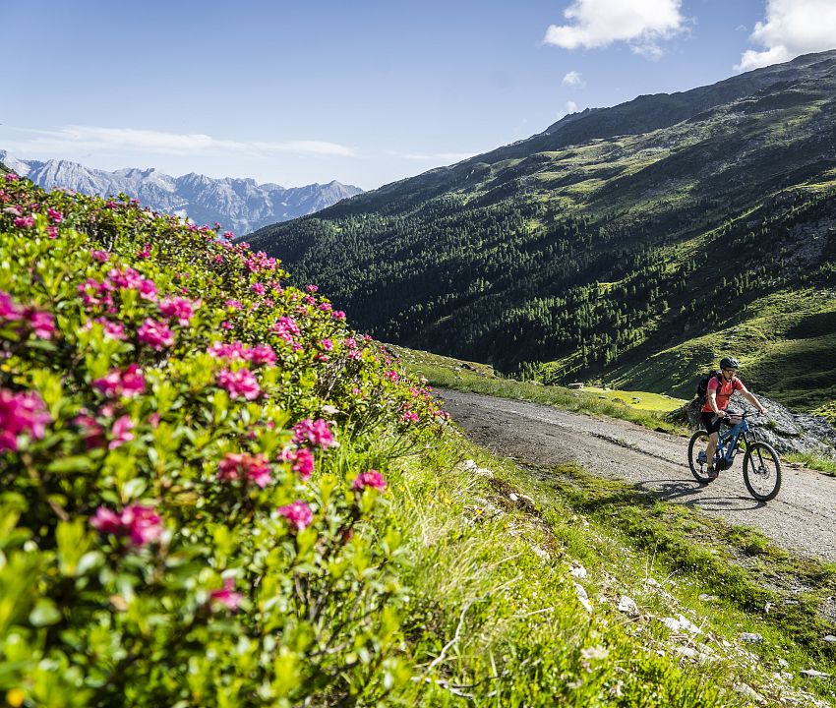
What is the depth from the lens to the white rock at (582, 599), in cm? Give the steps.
Opposite edges: (577, 583), (589, 613)
Actual size parallel to the image plane ≈ 35.1 cm
Size in the image = sqrt((589 - 577)^2 + (613 - 583)^2) = 32 px
Focal length ≈ 480 px
Depth = focal length * actual size / size in the image = 480 * 35.1 / 32 = 526.5 cm
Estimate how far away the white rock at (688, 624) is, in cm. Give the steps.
Opposite edges: (677, 615), (700, 633)
Actual size parallel to the image plane ≈ 34.5 cm
Size in the image = sqrt((700 - 677)^2 + (633 - 615)^2) = 29 px
Depth = focal length * actual size / size in the image = 480 * 34.5 / 29 = 571.0 cm
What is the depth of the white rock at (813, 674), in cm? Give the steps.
Opposite edges: (800, 672), (829, 676)
Actual size parallel to the image plane ≈ 34.5 cm
Size in the image = sqrt((829 - 800)^2 + (676 - 672)^2) = 29 px
Depth = focal length * actual size / size in the image = 480 * 34.5 / 29 = 571.0 cm
